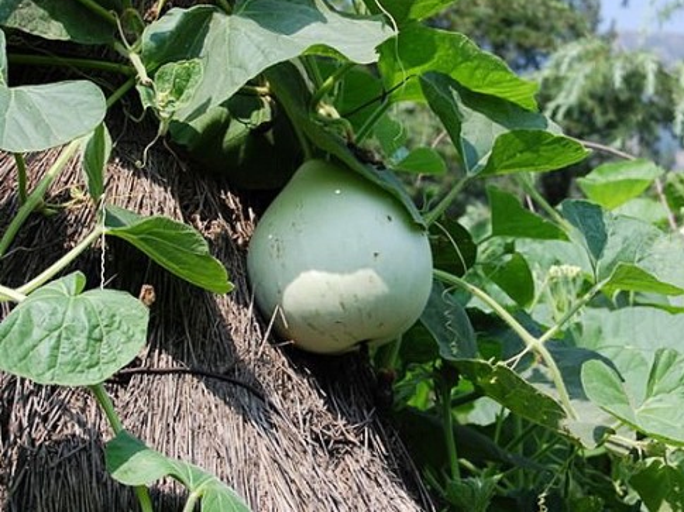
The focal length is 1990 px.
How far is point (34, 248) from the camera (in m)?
1.790
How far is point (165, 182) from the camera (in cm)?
187.6
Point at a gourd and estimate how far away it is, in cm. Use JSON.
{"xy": [339, 261], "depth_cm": 180.2}
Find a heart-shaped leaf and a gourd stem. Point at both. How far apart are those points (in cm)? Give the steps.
Heart-shaped leaf: at (664, 398), depth ~ 196.3 cm
Gourd stem: at (519, 332), depth ~ 199.1 cm
Offset across the image ~ 15.5 cm
Depth offset = 199.1 - 196.3 = 2.8 cm
Straight-line distance = sqrt(offset across the image**2 + depth offset**2) = sqrt(15.5**2 + 2.8**2) = 15.8 cm
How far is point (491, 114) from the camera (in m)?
2.000
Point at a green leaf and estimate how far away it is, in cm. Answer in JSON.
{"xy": [664, 333], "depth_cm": 245.5}
